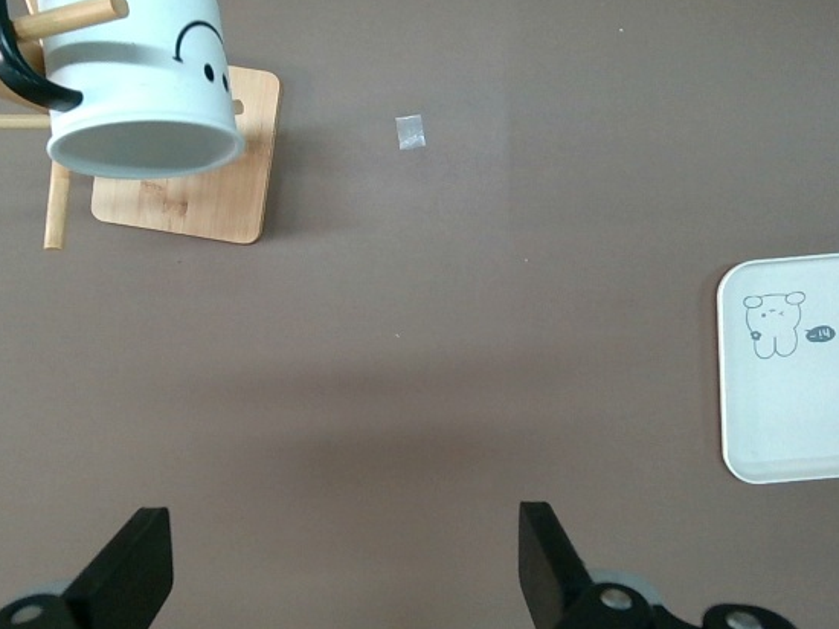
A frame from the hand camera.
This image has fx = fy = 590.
- Of the left or right border of the picture, which does the cup sit nearer to?
- left
- Suppose you stand behind the camera facing the same way. Which shoulder, left or right, is the cup closer to?
- left
- Would the wooden block at column 220, row 203 be cut away before the middle if you cropped the photo bit by bit from its left side?
- yes
- If this image were projected onto a see-through screen, is the wooden block at column 220, row 203 on the right or left for viewers behind the screen?
- right
